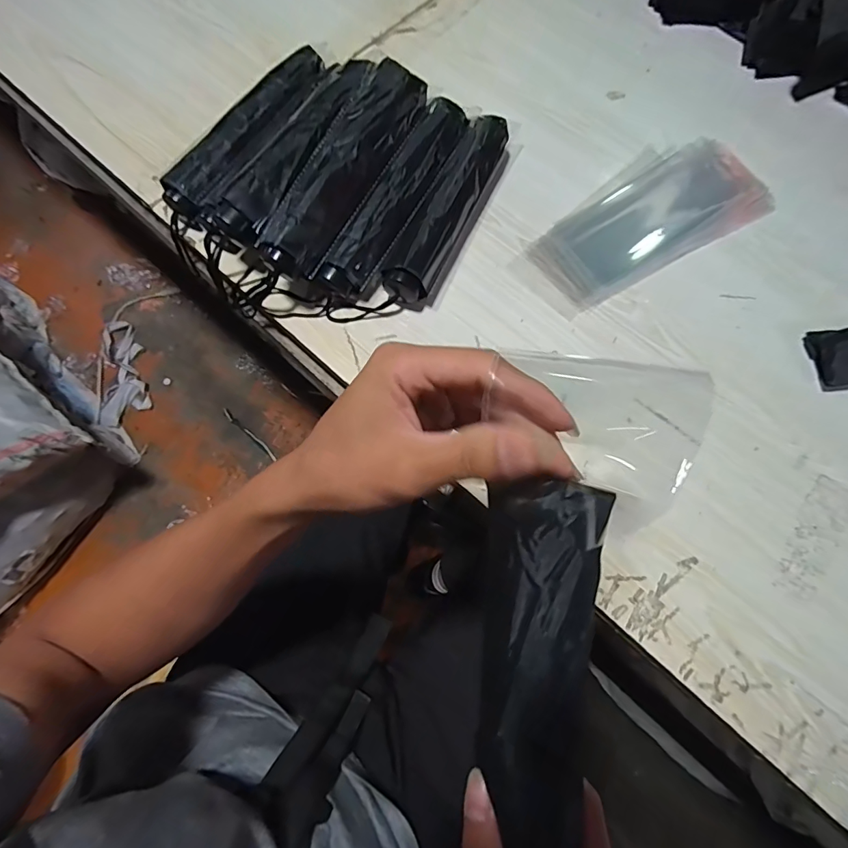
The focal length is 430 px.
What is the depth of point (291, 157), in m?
0.419
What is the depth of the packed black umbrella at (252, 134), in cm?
49.0
